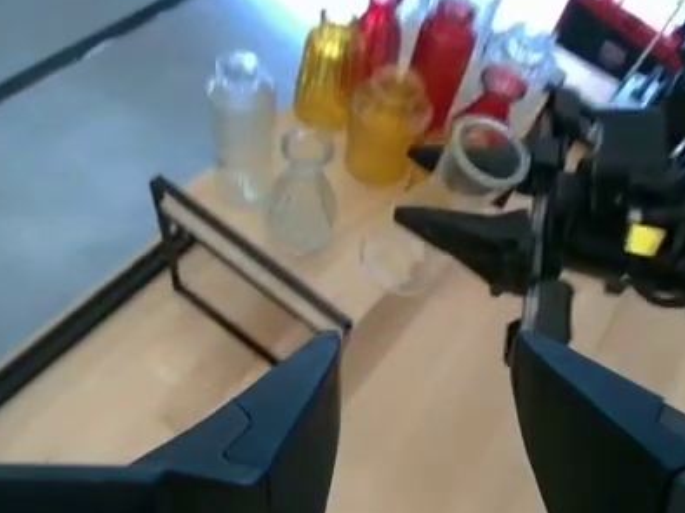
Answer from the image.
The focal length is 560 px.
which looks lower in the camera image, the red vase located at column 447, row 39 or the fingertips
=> the fingertips
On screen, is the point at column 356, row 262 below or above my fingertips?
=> above
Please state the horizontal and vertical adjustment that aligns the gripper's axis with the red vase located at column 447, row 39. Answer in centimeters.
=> right by 5 and up by 6
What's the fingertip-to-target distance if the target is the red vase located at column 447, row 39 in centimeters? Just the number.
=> 44
